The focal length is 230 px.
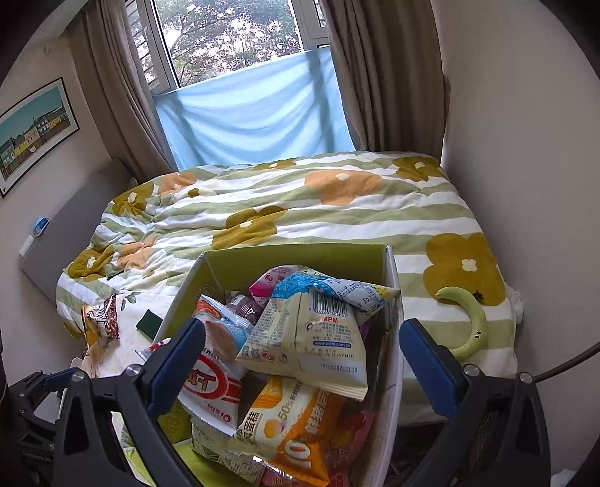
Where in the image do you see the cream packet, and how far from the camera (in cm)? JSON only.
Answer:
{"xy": [311, 337], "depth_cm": 14.5}

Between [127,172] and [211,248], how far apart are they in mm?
1217

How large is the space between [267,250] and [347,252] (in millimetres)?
96

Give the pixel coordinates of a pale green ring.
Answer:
(477, 323)

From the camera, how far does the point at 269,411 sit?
0.141 metres

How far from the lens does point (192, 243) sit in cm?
83.4

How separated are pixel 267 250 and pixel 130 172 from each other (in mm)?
1686

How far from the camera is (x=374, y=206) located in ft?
2.466

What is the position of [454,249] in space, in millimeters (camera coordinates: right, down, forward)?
(434, -18, 548)

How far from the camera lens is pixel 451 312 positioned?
0.446m

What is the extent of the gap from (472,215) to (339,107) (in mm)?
942

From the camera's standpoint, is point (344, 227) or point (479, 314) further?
point (344, 227)

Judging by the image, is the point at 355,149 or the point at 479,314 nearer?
the point at 479,314

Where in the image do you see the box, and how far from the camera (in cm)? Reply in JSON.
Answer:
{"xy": [300, 258], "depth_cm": 27.5}

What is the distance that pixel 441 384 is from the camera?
0.204ft

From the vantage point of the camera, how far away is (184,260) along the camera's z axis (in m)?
0.775

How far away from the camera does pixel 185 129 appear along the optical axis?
1250mm

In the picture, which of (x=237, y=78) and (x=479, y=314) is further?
(x=237, y=78)

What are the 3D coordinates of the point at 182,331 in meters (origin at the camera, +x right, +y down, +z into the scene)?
(-0.051, 0.033, 0.087)

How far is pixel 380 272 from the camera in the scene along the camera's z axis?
0.252 metres
